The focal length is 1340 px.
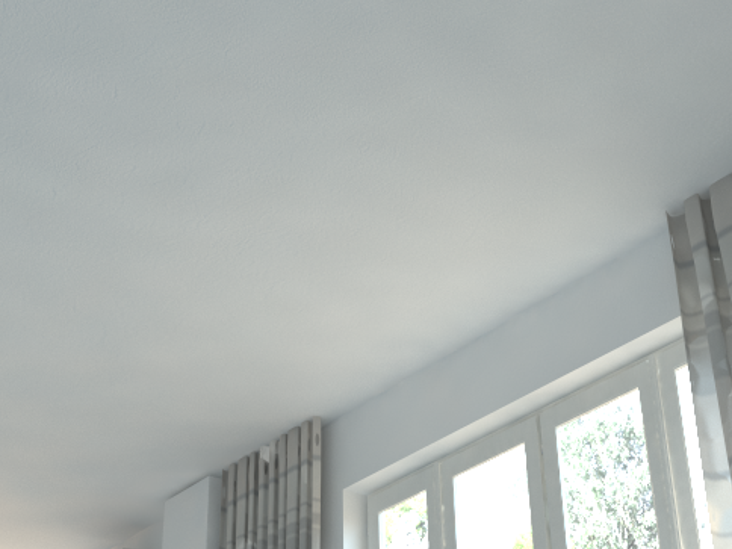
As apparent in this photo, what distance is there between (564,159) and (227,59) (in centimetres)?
104

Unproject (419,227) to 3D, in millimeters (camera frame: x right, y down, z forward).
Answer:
(168, -146, 4170)

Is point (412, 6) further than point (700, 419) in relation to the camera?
No

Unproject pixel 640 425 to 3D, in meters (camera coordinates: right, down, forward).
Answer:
(0.87, 0.48, 4.19)

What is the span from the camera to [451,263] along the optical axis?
437 cm

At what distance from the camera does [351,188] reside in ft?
13.0

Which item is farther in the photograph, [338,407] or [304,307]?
[338,407]

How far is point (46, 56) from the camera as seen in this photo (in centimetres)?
344

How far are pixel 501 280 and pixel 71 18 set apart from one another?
1761 mm

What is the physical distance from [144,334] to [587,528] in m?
1.68

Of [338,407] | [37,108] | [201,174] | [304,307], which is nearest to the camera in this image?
[37,108]

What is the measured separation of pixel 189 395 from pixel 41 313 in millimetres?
793

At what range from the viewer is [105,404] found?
5.24 metres

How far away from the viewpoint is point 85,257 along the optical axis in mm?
4293

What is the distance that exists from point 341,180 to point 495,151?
1.52ft

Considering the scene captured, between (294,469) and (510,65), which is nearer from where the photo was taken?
(510,65)

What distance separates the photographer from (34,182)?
12.9 ft

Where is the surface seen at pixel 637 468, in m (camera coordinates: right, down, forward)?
(0.85, 0.60, 4.14)

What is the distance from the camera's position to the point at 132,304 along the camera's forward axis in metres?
4.57

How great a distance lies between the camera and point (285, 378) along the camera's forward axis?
5081mm

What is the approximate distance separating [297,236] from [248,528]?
1.77 m

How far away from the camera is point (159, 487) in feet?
19.7

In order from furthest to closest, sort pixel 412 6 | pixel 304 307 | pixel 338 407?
pixel 338 407, pixel 304 307, pixel 412 6
